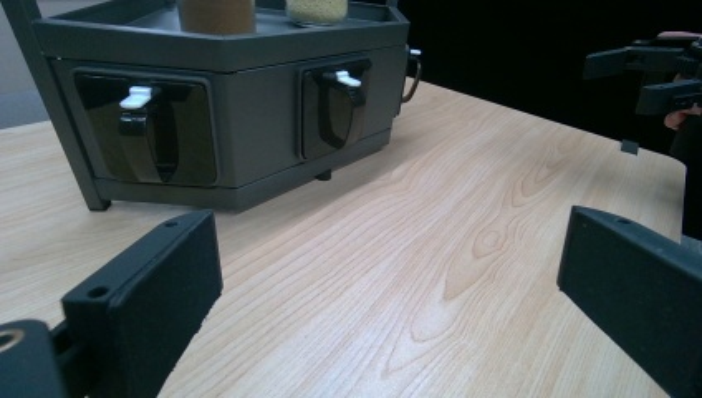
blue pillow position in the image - Not in view
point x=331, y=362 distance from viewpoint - 21.3 cm
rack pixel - x=249, y=125
